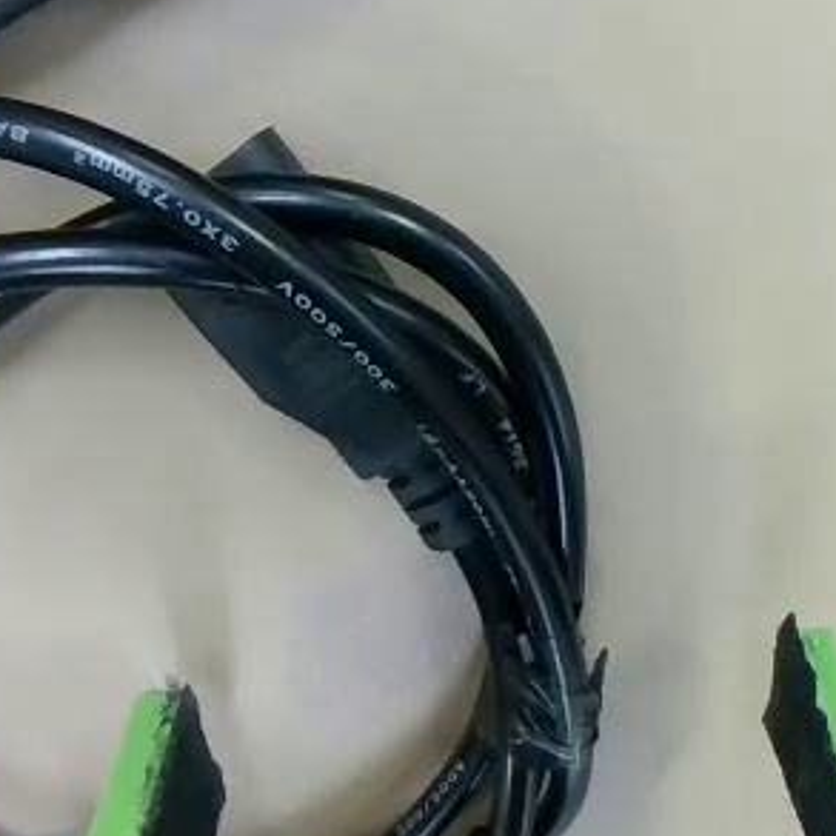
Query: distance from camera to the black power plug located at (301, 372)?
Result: about 12.4 centimeters
